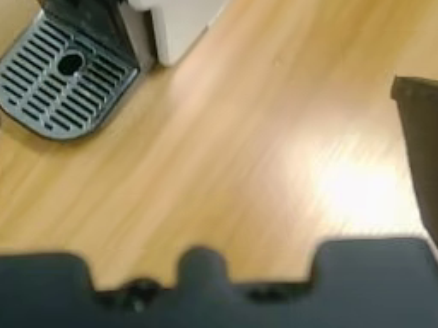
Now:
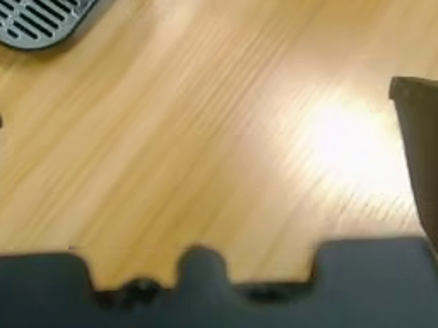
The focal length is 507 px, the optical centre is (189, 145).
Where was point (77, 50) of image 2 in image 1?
[104, 137]
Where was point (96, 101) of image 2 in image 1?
[121, 181]
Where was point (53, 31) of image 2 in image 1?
[84, 123]
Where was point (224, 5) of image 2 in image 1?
[233, 93]
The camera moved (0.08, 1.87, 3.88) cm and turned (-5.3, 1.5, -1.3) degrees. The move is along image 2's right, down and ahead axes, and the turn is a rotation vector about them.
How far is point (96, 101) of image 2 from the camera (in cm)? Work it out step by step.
In image 1: (121, 181)
Lens distortion: small
Corrected for the turn = (121, 181) rotated by (5.3, -1.5, 1.3) degrees = (107, 132)
Parallax in y = 132 - 101 = 31 px
Pixels from centre = 132 - 145 = -13 px
Depth = (focal length · move down - pixels from centre · move ahead) / parallax = (507 · 1.87 - (-13) · 3.88) / 31 = (948.09 - (-50.44)) / 31 = 998.53 / 31 = 32.2 cm
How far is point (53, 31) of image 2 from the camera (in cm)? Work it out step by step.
In image 1: (84, 123)
Lens distortion: small
Corrected for the turn = (84, 123) rotated by (5.3, -1.5, 1.3) degrees = (70, 73)
Parallax in y = 73 - 31 = 42 px
Pixels from centre = 73 - 145 = -72 px
Depth = (focal length · move down - pixels from centre · move ahead) / parallax = (507 · 1.87 - (-72) · 3.88) / 42 = (948.09 - (-279.36)) / 42 = 1227.45 / 42 = 29.2 cm
